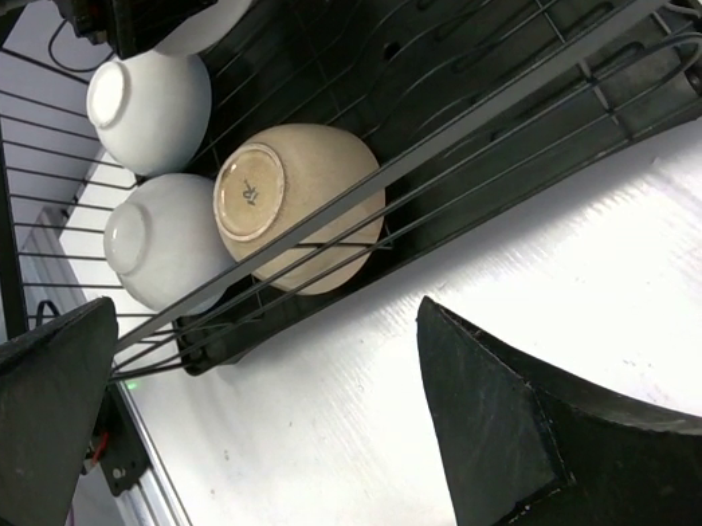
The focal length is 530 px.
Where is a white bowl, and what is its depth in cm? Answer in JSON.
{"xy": [148, 101], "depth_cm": 41.9}
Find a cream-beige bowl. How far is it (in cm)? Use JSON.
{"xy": [289, 169], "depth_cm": 30.6}
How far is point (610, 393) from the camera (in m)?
0.083
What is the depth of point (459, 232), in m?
0.325
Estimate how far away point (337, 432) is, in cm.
40.8
